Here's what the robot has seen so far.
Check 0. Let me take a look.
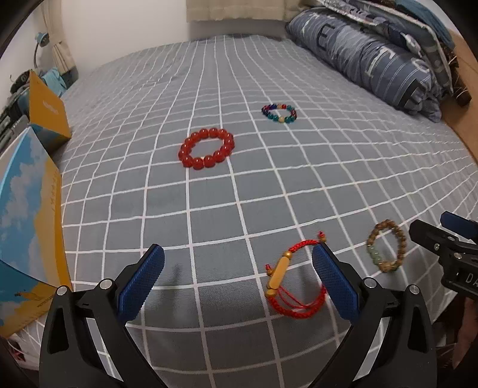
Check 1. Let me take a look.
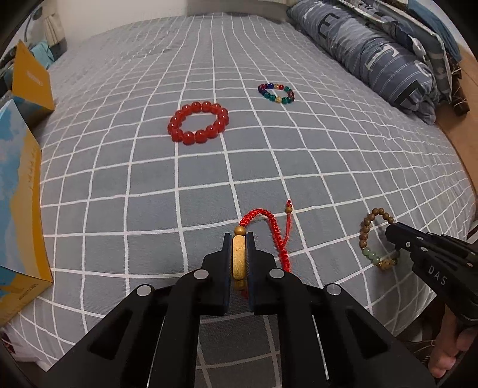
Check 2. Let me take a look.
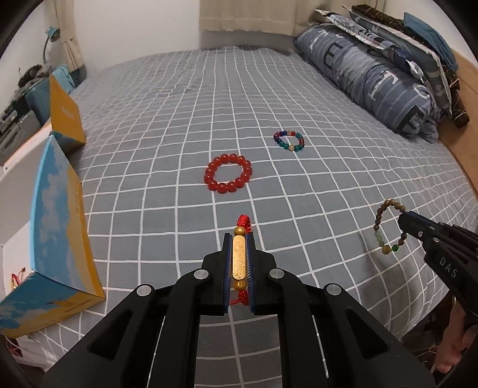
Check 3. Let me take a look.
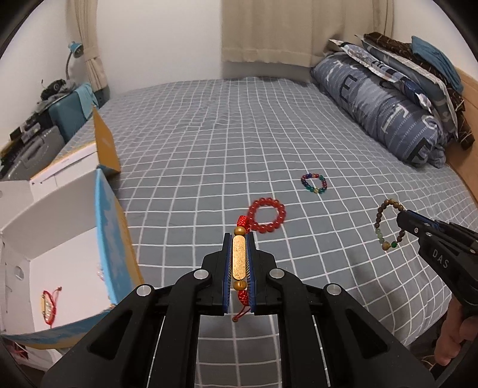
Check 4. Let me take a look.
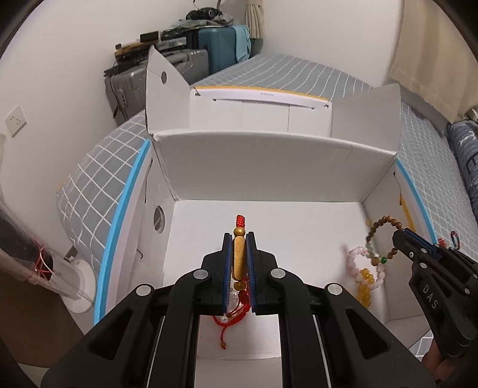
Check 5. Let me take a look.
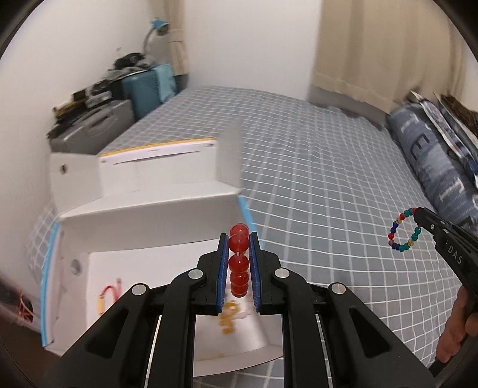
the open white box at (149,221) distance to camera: 10.6 in.
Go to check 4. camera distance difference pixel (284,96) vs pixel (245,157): 6.4 in.
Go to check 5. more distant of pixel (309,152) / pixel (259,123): Pixel (259,123).
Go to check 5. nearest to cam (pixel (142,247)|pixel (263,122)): Pixel (142,247).
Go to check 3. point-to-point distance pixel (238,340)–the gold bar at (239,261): 6.4 in.
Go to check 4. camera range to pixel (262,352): 6.0 in.
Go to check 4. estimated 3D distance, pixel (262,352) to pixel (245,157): 9.1 in.
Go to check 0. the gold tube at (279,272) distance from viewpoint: 5.2 in.
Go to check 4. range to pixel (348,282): 7.9 in.
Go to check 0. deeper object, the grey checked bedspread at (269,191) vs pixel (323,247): The grey checked bedspread at (269,191).
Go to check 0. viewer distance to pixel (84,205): 7.0 in.
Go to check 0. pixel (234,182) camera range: 7.7 in.
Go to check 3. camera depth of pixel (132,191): 14.4 in.
